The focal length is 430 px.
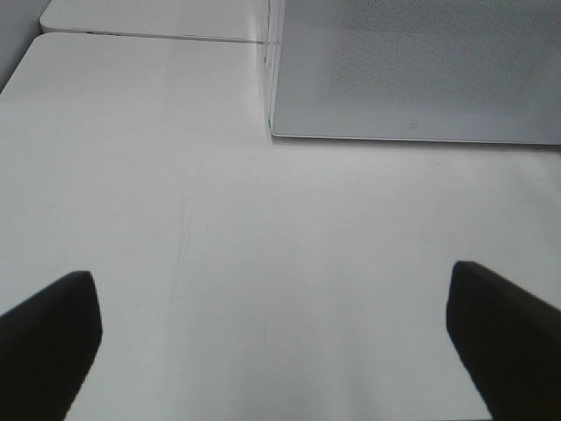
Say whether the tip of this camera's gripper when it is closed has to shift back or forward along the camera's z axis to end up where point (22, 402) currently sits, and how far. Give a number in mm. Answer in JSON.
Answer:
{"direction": "back", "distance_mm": 34}

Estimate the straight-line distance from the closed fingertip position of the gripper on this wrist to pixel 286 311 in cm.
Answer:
28.2

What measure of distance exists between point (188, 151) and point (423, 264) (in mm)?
296

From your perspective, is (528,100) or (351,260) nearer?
(351,260)

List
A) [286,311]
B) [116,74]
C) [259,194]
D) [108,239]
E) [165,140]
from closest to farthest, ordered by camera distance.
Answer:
[286,311] < [108,239] < [259,194] < [165,140] < [116,74]

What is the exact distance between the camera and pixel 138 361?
35.4 cm

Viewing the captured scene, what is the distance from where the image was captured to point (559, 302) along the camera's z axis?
0.417m

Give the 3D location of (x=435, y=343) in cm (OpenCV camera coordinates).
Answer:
(13.7, 13.3, 38.2)

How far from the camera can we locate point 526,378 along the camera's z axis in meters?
0.090

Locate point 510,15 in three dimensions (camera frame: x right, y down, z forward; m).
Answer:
(0.232, -0.176, 0.438)

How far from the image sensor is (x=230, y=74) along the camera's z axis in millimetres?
640

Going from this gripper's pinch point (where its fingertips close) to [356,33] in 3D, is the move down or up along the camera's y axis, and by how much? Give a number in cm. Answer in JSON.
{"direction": "up", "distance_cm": 19.2}

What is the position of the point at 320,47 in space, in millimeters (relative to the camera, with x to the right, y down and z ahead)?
(43, -149, 451)

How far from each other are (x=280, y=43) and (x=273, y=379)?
32.0cm

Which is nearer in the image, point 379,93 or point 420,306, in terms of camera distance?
point 420,306

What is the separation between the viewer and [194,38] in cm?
70.0

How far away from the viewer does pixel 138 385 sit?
0.342m

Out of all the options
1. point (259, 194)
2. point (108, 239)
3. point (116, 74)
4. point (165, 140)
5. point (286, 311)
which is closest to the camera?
point (286, 311)

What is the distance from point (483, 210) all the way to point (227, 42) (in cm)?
45.8

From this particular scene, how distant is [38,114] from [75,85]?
0.233ft

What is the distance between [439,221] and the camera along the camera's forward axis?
47.5 centimetres

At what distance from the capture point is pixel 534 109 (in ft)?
1.722

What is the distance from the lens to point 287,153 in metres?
0.532

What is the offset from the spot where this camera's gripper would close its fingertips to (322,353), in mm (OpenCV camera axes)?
(37, 105, 248)

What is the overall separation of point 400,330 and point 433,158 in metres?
0.243

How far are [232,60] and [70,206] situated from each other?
0.334 metres
